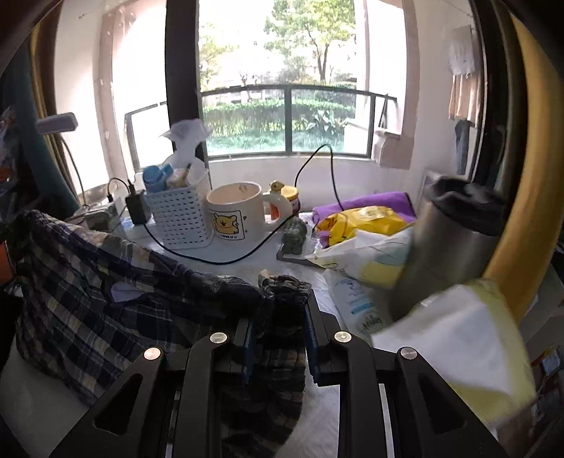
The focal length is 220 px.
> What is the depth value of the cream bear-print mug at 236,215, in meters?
0.328 m, roughly.
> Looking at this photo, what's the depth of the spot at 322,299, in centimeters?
The camera is 25.9 cm from the spot at 322,299.
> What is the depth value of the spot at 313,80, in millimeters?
The camera is 1498 mm from the spot at 313,80.
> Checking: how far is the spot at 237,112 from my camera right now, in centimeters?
Depth: 158.9 cm.
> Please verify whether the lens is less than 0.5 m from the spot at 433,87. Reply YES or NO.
NO
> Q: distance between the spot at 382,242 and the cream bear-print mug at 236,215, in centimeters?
Close to 22.0 cm.
